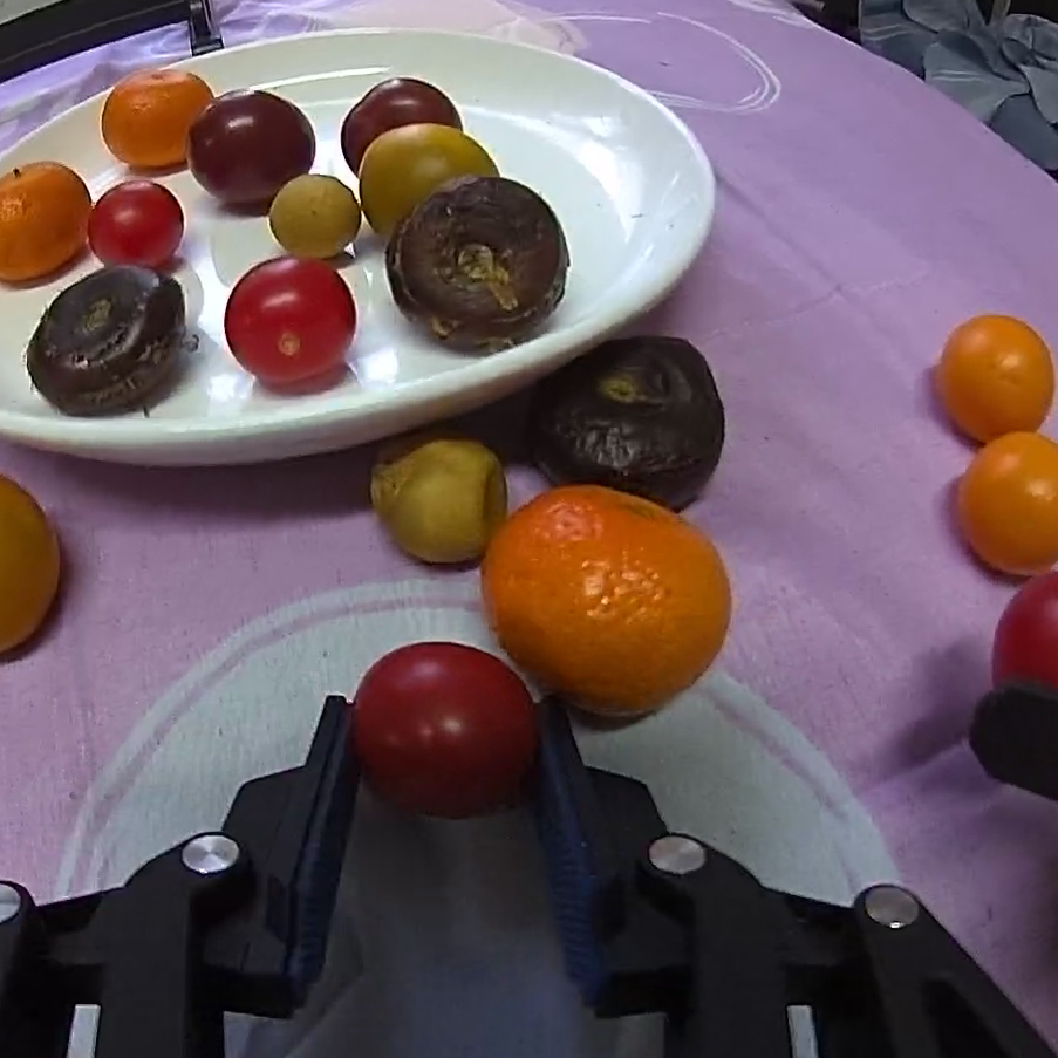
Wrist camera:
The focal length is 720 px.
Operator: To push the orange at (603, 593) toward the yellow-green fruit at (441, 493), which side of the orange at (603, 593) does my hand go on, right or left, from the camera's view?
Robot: Right
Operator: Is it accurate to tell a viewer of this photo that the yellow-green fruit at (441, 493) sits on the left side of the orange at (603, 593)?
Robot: Yes
